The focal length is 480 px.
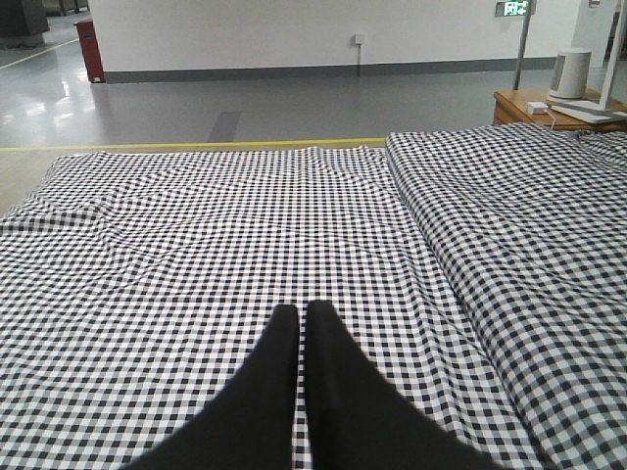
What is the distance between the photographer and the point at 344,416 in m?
0.07

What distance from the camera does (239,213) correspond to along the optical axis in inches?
45.59

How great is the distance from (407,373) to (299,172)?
2.537 ft

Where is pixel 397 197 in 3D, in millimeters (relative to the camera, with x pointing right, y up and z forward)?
(234, 46, 1202)

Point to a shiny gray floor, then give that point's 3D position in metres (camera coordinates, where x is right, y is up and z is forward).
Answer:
(246, 108), at (-0.447, 0.859, 3.876)

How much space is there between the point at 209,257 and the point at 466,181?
0.61 m

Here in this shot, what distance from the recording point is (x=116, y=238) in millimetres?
1069

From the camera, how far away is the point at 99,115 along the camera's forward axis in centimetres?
383.4

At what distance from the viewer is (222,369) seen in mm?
715

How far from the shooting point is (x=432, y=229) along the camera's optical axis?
3.240 feet

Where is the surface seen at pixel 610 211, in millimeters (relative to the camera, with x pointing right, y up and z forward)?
(579, 8, 922)

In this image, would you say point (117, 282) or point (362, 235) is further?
point (362, 235)

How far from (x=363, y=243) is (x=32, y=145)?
9.752 ft

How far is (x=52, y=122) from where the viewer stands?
3.70 metres

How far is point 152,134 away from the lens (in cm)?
337.1

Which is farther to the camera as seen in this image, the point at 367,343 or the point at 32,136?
the point at 32,136

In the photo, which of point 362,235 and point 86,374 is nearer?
point 86,374

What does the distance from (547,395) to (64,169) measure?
1368mm

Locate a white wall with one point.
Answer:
[294, 30]
